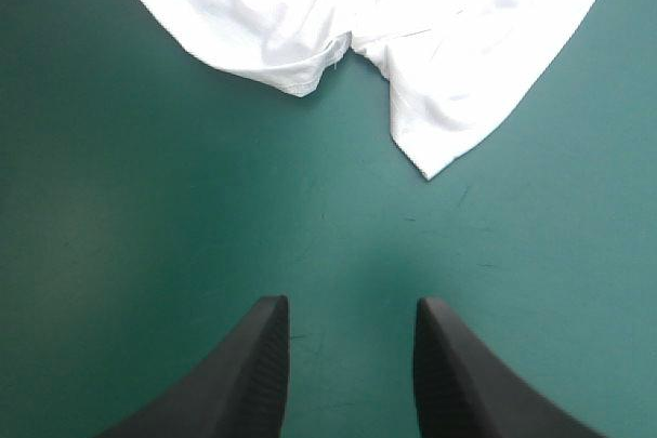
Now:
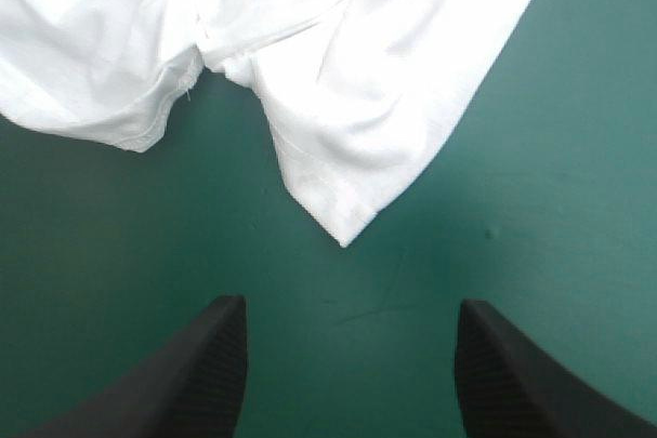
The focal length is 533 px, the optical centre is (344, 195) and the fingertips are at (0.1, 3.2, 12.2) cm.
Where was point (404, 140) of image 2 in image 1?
[479, 112]
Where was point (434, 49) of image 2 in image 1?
[510, 52]
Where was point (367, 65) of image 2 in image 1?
[463, 58]
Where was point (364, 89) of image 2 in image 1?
[458, 73]
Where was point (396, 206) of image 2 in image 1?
[466, 157]
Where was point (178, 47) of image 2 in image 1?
[339, 30]
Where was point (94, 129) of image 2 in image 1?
[277, 73]
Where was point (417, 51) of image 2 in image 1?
[498, 52]
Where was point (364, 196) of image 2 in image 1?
[446, 147]
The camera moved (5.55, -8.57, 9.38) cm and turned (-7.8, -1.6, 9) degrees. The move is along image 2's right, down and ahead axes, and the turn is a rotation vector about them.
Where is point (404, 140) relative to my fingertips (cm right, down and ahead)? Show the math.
Same point in image 1: (479, 112)
Lens distortion: small
Corrected for the turn = (479, 112) rotated by (7.8, 1.6, -9) degrees = (479, 12)
Disparity in y = 12 - 140 = -128 px
Pixels from centre = 12 - 195 = -183 px
Depth = (focal length × move down - pixels from centre × move ahead) / disparity = (533 × (-8.57) - (-183) × 9.38) / (-128) = (-4567.81 - (-1716.54)) / (-128) = -2851.27 / (-128) = 22.3 cm
Right of the camera = (x - centre x) × depth / focal length = (404 - 344) × 22.3 / 533 = 2.5 cm
Down from the camera = (y - centre y) × depth / focal length = (140 - 195) × 22.3 / 533 = -2.3 cm
From the fingertips = (right, down, depth) - fingertips = (2.5, -2.3, 22.3) - (0.1, 3.2, 12.2) = (2.4, -5.5, 10.1) cm
Between the fingers? no
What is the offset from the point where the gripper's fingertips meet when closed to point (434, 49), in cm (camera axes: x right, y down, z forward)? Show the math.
Same point in image 1: (510, 52)
Lens distortion: small
Corrected for the turn = (510, 52) rotated by (7.8, 1.6, -9) degrees = (504, -58)
Disparity in y = -58 - 49 = -107 px
Pixels from centre = -58 - 195 = -253 px
Depth = (focal length × move down - pixels from centre × move ahead) / disparity = (533 × (-8.57) - (-253) × 9.38) / (-107) = (-4567.81 - (-2373.14)) / (-107) = -2194.67 / (-107) = 20.5 cm
Right of the camera = (x - centre x) × depth / focal length = (434 - 344) × 20.5 / 533 = 3.5 cm
Down from the camera = (y - centre y) × depth / focal length = (49 - 195) × 20.5 / 533 = -5.6 cm
From the fingertips = (right, down, depth) - fingertips = (3.5, -5.6, 20.5) - (0.1, 3.2, 12.2) = (3.4, -8.8, 8.3) cm
Between the fingers? no
